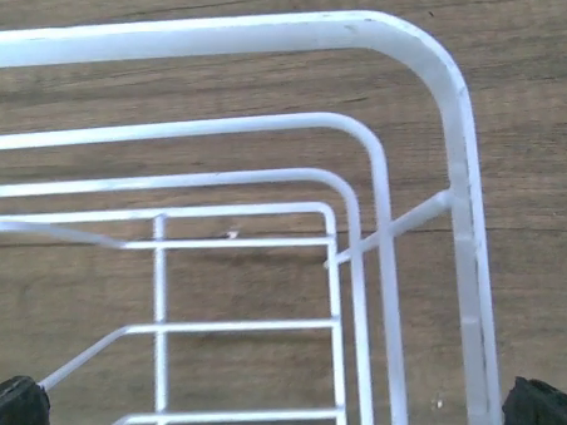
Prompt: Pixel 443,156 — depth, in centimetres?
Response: Close to 20.7 cm.

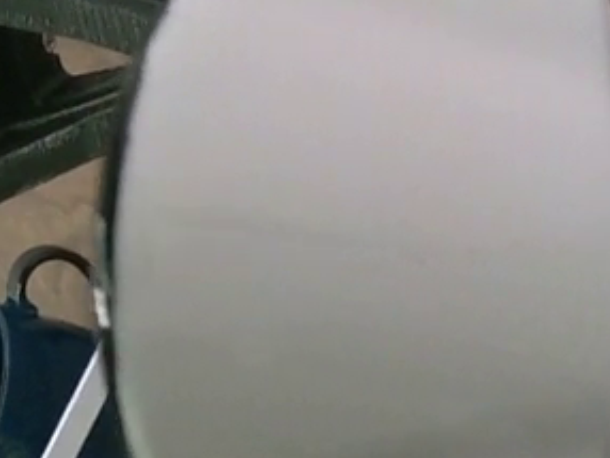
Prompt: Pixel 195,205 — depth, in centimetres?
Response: Close to 5.2 cm.

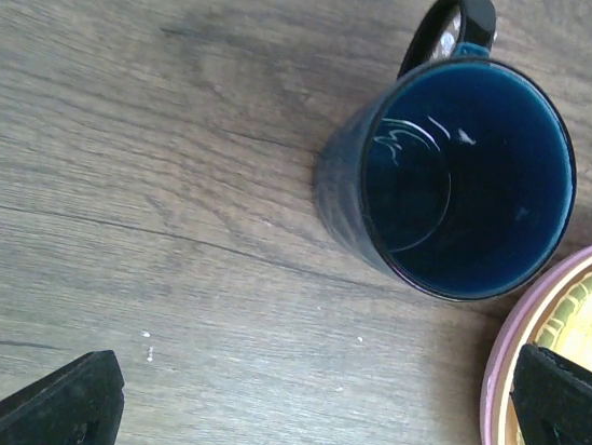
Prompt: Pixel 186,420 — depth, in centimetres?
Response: Close to 22.1 cm.

